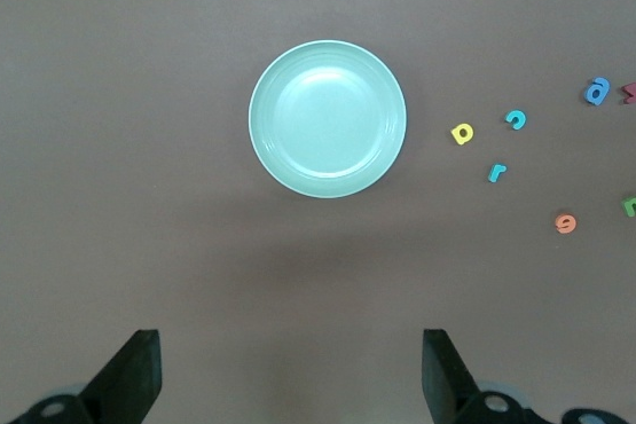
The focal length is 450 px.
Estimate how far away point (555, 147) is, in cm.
59.0
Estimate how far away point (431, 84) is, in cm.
57.4
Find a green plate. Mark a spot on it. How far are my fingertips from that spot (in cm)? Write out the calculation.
Where the fingertips would meet: at (293, 339), depth: about 16.4 cm
Green plate: at (326, 109), depth: about 57.2 cm
Ahead = object depth - fingertip depth = 57.2 - 16.4 = 40.8 cm
Right of the fingertips: about 1.7 cm
Down from the fingertips: about -14.2 cm
Total distance = sqrt(ahead^2 + right^2 + down^2) = sqrt(40.8^2 + 1.7^2 + (-14.2)^2) = 43.2 cm
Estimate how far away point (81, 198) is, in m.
0.599
